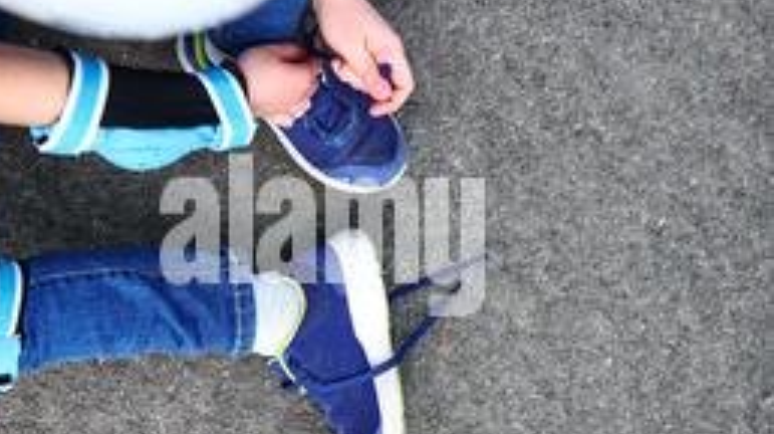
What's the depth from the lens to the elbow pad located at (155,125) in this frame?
about 140.2 cm
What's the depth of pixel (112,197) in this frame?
about 165.4 cm
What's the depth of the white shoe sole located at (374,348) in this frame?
about 161.1 cm
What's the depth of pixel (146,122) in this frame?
about 139.9 cm
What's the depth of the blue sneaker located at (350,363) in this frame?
about 160.1 cm
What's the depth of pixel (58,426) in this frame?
about 164.0 cm
